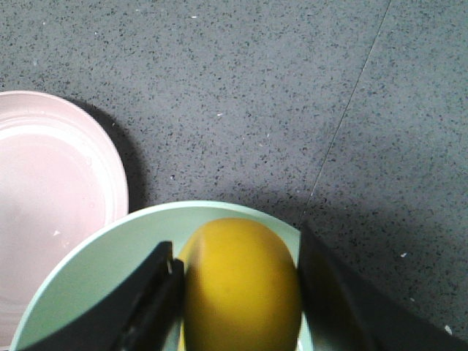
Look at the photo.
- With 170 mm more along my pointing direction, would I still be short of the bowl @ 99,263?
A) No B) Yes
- A)
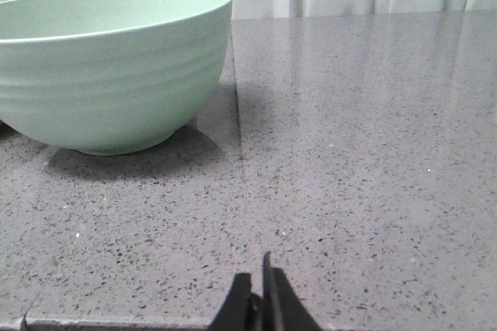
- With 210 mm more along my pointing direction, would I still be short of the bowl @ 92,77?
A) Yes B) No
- B)
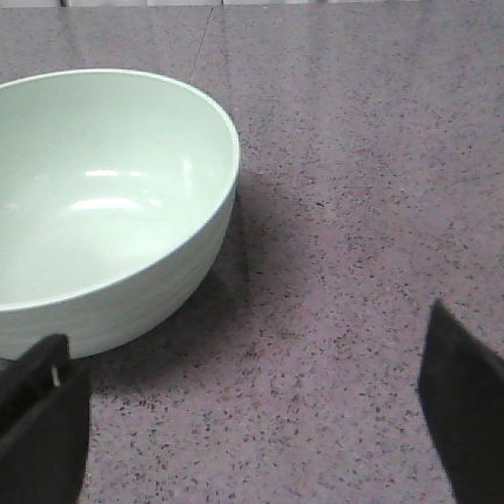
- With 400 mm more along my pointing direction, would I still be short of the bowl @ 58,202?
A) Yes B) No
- B)
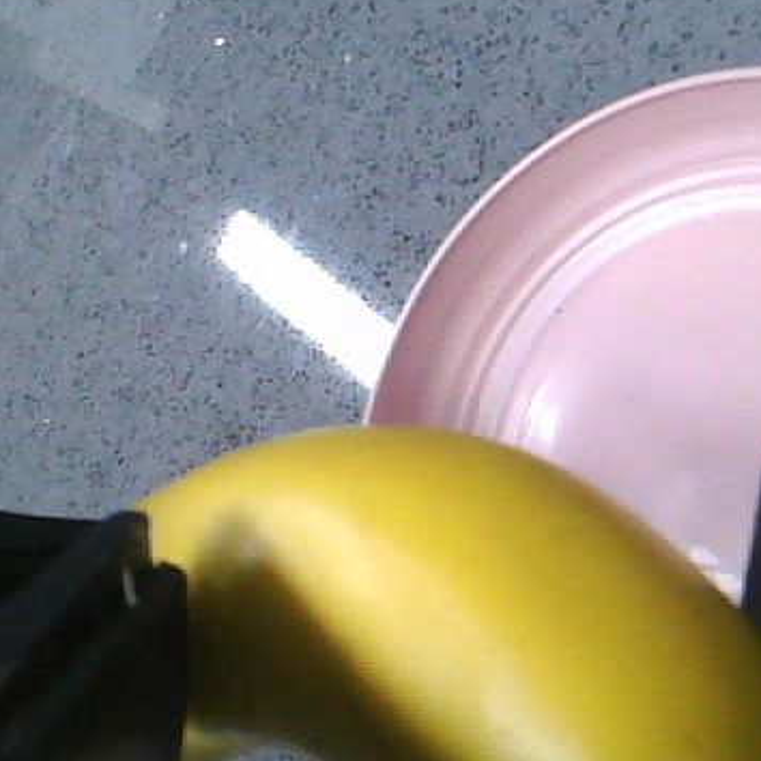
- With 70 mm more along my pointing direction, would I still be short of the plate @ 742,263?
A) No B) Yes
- B)
